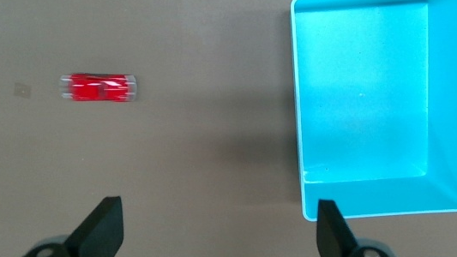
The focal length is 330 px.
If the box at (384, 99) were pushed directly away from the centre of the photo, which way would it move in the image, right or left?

Right.

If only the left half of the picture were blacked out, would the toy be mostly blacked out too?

Yes.

